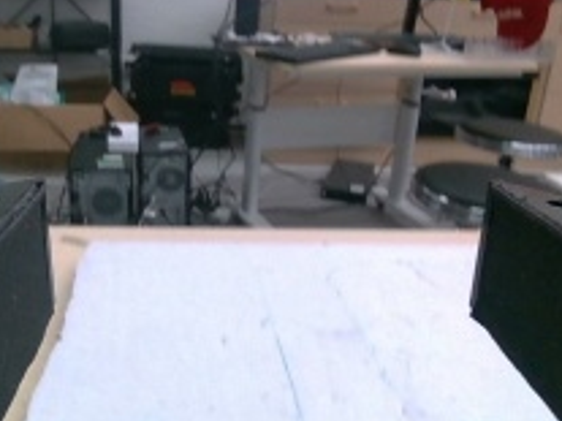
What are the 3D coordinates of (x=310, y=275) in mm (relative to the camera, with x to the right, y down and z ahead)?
(20, 47, 440)

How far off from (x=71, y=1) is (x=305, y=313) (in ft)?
10.168

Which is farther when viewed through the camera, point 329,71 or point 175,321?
point 329,71

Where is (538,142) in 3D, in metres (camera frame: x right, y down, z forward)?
(0.731, -0.197, 1.786)

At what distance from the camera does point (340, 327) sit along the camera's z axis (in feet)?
1.252

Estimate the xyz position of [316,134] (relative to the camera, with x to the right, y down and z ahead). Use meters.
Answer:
(0.116, -0.266, 2.079)

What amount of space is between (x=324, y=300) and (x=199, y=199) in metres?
1.832

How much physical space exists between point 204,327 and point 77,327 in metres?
0.078

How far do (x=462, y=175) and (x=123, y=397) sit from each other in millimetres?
1284

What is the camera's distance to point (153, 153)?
67.79 inches

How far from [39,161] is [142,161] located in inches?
39.26

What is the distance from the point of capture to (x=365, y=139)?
215.4 cm

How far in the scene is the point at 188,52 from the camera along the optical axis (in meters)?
2.797

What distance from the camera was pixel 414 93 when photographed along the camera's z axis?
2.130 metres

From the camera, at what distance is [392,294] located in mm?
428

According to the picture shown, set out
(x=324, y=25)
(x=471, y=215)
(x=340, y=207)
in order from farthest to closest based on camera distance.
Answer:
(x=324, y=25)
(x=340, y=207)
(x=471, y=215)

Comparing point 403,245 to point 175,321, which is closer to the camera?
point 175,321

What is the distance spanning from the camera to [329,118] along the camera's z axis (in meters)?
2.074

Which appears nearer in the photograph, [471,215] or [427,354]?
[427,354]

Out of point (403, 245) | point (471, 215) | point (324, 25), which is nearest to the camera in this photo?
point (403, 245)

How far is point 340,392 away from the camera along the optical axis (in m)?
0.324

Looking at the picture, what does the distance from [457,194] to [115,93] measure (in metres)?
1.874

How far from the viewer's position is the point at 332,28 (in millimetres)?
2655
